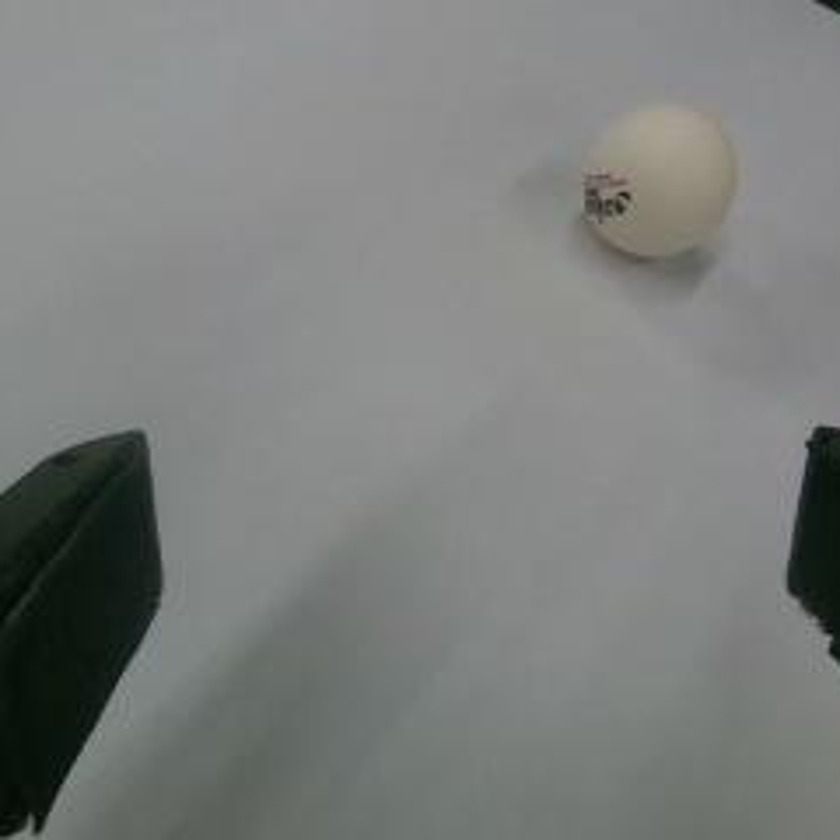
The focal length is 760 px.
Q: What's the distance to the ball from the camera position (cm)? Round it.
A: about 19 centimetres
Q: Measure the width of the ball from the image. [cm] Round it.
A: about 4 centimetres
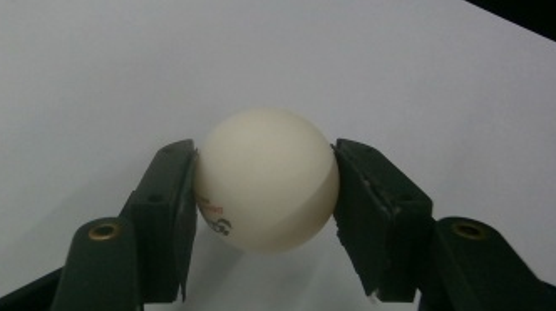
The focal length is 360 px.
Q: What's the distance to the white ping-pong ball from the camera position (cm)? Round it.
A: about 7 centimetres
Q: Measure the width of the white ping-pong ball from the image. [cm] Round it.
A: about 3 centimetres
